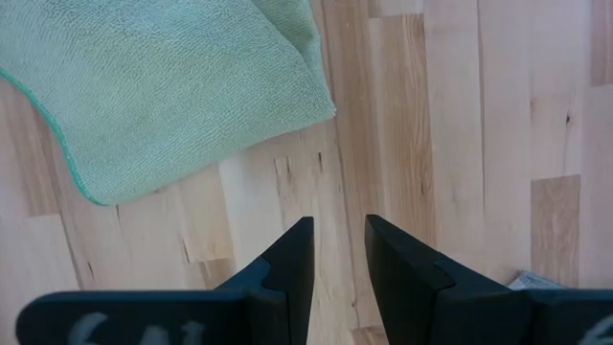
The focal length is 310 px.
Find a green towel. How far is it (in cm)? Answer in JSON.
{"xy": [163, 81], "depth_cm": 21.0}
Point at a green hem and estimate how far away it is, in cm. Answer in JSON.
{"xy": [56, 129], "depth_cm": 23.1}
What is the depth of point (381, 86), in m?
0.247
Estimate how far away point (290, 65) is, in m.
0.208
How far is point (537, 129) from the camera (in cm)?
26.0
